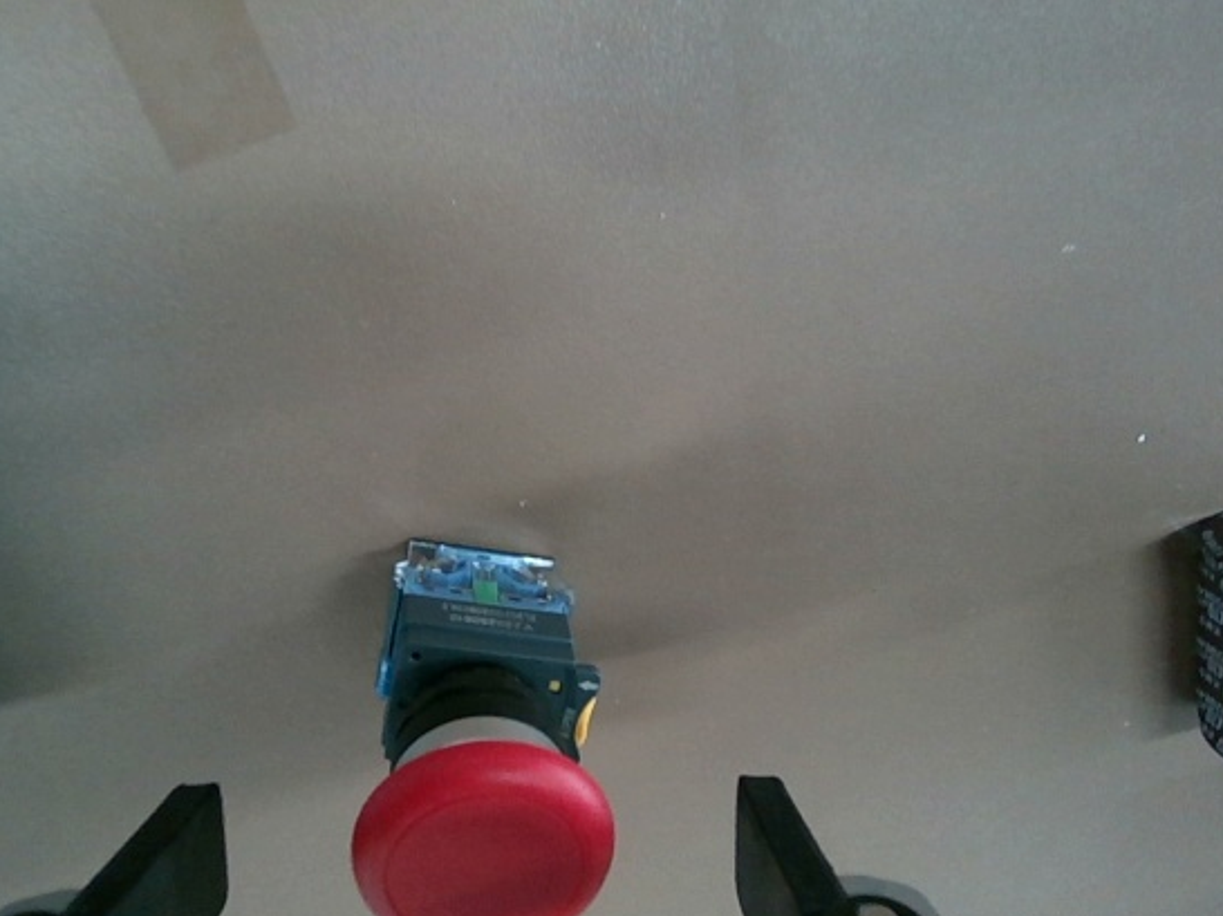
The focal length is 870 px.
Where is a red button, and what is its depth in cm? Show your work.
Pixel: (484, 838)
Edge pixels: (352, 847), (612, 847)
Size in the image = 612 - 352 = 260 px
Physical size ≈ 4.0 cm
Depth = focal length · physical size / size in the image = 870 · 4.0 / 260 = 13.4 cm
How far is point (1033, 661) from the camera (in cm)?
22.2
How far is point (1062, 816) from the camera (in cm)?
24.4
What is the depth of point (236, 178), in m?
0.159
